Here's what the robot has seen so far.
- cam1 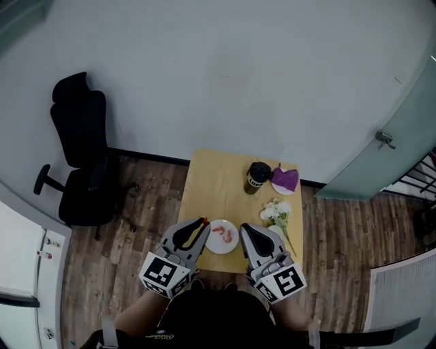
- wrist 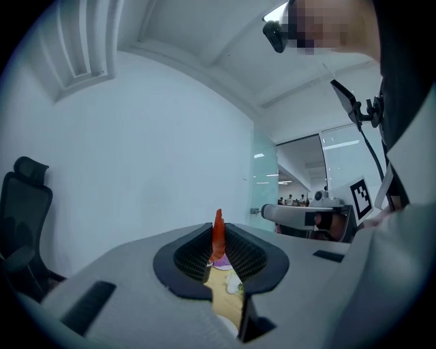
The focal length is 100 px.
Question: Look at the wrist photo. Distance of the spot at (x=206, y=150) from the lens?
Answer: About 108.2cm from the camera.

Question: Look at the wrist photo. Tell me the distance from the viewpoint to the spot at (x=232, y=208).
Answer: 121.0cm.

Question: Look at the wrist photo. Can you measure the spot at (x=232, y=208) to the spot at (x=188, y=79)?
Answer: Roughly 173.6cm.

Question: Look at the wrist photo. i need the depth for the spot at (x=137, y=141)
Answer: That's 69.8cm.

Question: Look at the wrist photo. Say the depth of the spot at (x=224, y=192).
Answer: 115.9cm from the camera.

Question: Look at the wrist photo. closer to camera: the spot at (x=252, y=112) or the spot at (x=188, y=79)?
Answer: Pretty sure it's the spot at (x=188, y=79).

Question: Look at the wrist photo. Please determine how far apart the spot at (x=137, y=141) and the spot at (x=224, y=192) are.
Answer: About 98.4cm apart.

